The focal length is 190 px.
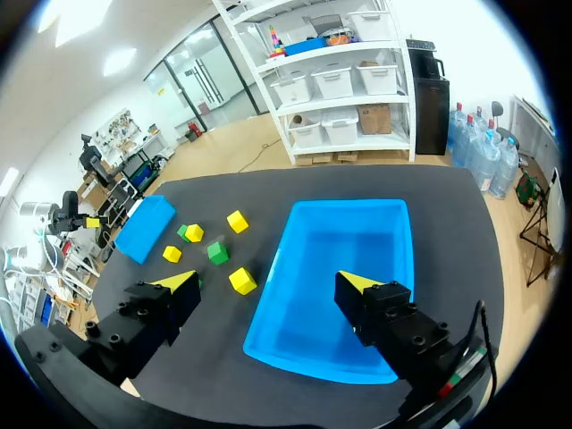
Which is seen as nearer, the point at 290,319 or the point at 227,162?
the point at 290,319

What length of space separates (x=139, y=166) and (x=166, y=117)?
5.219 feet

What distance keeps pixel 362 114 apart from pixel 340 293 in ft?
5.187

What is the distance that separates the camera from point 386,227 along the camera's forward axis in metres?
0.257

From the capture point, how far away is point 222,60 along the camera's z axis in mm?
2639

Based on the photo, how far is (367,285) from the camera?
0.281ft

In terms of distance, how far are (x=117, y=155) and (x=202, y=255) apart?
5.077 m

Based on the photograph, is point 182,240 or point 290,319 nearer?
point 290,319

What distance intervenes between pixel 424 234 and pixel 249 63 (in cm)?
154.8

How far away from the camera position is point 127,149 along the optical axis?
3.598 metres

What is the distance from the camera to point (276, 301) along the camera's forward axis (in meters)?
0.229

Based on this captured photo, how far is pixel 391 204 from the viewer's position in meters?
0.222

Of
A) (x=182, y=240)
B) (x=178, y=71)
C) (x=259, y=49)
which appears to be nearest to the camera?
(x=182, y=240)

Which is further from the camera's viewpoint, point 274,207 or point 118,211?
point 118,211

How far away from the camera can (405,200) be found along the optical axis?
0.289 meters

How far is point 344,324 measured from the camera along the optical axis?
8.04 inches

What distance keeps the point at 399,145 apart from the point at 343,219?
1.388 m

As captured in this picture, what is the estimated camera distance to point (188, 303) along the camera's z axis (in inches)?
3.39

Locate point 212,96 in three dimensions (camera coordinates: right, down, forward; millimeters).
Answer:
(-1348, -2425, 3388)

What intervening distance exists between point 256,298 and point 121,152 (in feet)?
17.301

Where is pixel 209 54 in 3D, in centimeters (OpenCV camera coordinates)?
(-126.1, -298.7, 256.6)

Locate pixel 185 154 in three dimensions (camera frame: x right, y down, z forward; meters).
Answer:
(-1.939, -1.183, 3.660)

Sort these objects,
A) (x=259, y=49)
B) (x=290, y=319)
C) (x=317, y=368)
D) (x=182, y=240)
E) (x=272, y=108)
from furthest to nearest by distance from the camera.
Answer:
(x=259, y=49)
(x=272, y=108)
(x=182, y=240)
(x=290, y=319)
(x=317, y=368)
